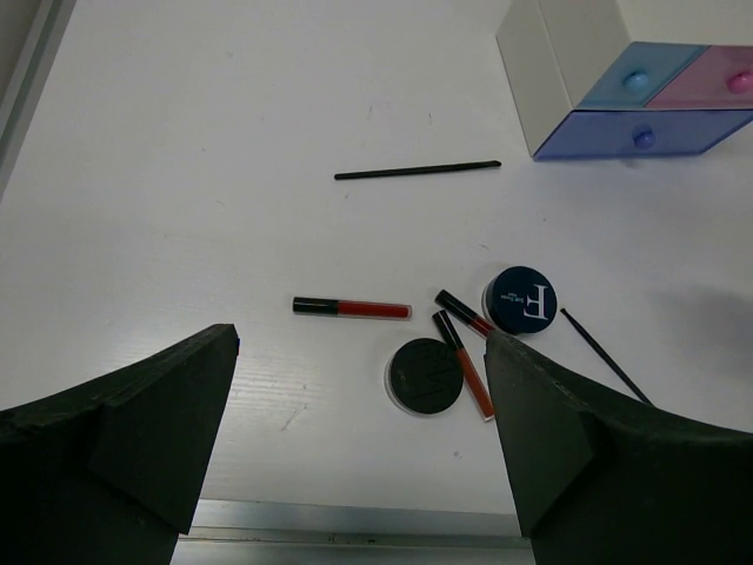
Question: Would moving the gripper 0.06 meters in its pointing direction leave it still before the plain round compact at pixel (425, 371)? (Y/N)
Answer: Y

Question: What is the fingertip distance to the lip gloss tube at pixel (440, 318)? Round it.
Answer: 0.27 meters

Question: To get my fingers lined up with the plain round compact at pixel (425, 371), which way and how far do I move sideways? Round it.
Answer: right by 0.04 meters

